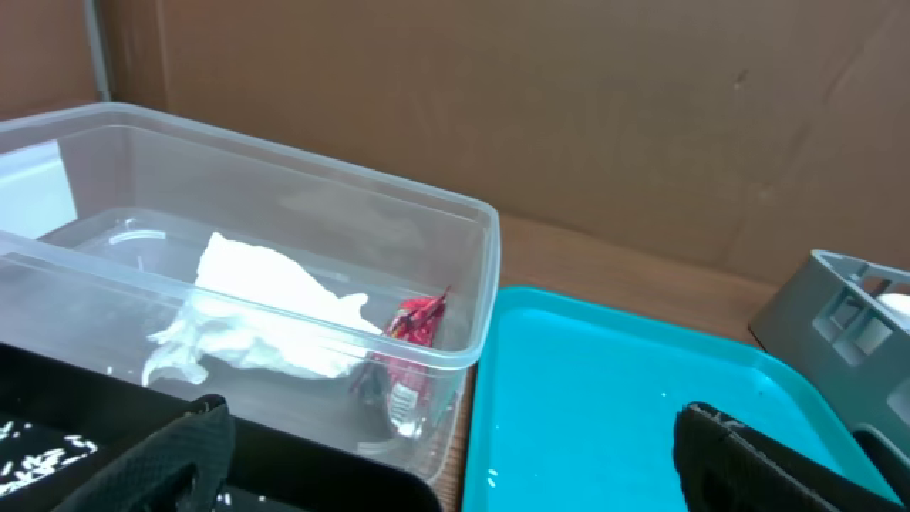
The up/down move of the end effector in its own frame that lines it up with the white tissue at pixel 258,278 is 3 in down.
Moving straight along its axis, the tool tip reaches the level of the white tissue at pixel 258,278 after 8 in.
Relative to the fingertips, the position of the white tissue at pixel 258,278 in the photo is higher.
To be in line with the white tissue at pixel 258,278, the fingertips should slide 5 in left.
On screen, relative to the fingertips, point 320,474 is lower.
